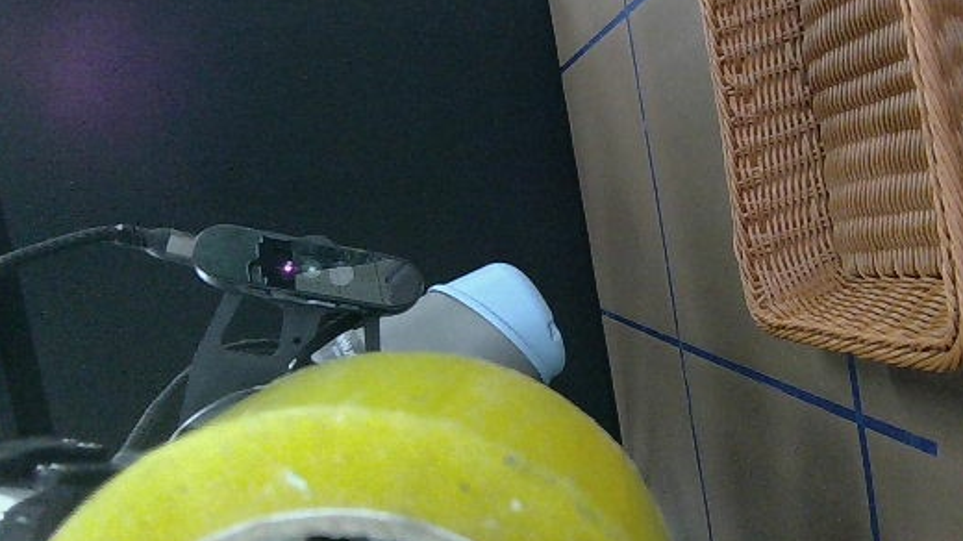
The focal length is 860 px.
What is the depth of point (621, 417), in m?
1.415
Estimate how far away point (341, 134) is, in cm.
136.5
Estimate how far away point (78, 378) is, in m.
1.280
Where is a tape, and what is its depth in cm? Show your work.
Pixel: (456, 458)
Endpoints: (73, 517), (660, 517)
Size in pixels = 660 − 73 = 587 px
Actual size ≈ 8.6 cm
Depth = focal length × actual size ÷ size in pixels = 860 × 8.6 ÷ 587 = 12.6 cm
